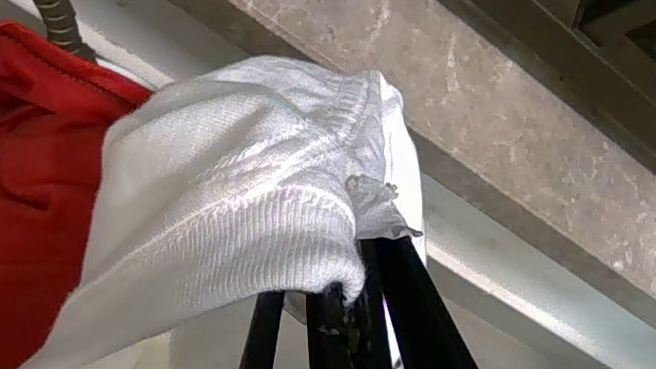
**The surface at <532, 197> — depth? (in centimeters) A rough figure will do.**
45

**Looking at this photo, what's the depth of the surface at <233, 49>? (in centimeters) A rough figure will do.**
42

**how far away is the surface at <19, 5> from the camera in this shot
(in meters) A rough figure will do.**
0.50

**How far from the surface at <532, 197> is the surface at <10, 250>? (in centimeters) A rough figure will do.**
36

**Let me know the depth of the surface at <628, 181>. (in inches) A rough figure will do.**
20

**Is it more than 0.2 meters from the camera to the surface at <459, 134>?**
yes

